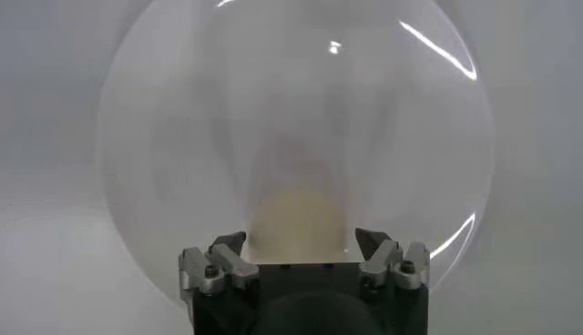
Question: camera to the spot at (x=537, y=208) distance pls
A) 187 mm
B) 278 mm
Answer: B

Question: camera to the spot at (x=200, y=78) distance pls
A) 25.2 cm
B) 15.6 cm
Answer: A

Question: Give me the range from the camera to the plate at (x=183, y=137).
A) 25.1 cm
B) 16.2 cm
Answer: A

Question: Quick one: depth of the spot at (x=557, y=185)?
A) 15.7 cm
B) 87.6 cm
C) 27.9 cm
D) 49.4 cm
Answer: C

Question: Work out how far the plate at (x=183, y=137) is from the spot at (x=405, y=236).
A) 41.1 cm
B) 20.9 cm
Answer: B

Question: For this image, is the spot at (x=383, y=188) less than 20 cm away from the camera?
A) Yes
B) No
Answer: B

